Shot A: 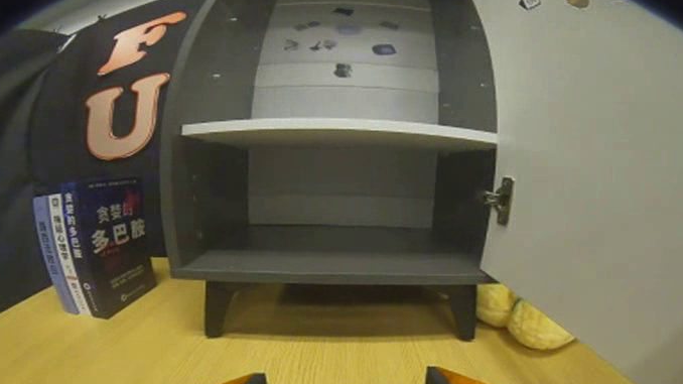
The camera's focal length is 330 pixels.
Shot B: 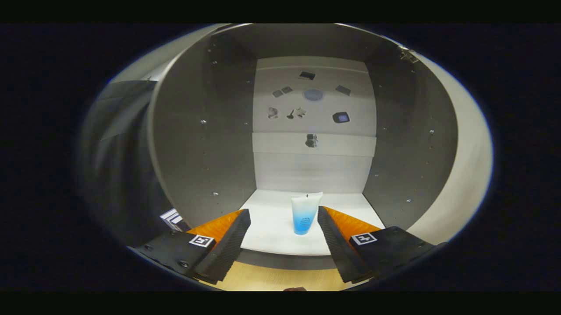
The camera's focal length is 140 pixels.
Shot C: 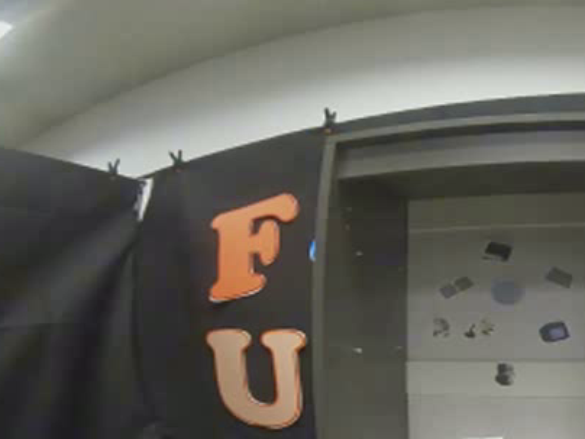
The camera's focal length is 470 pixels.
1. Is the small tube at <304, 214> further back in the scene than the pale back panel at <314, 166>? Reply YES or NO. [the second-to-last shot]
NO
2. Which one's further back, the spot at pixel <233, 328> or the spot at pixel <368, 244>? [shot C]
The farther one is the spot at pixel <233, 328>.
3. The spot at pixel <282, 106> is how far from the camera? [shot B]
Close to 41.9 cm.
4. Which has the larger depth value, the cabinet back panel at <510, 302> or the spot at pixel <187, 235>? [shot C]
The spot at pixel <187, 235>, by depth.
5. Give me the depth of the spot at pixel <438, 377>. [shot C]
Around 78.6 cm.
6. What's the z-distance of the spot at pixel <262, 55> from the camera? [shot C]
Estimated at 231.4 cm.
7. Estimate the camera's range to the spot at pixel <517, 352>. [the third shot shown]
About 72.5 cm from the camera.
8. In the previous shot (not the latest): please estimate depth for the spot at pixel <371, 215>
31.5 cm from the camera.
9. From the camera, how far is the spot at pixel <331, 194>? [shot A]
68.4 cm, roughly.
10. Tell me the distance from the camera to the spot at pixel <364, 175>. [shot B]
Looks like 42.3 cm.
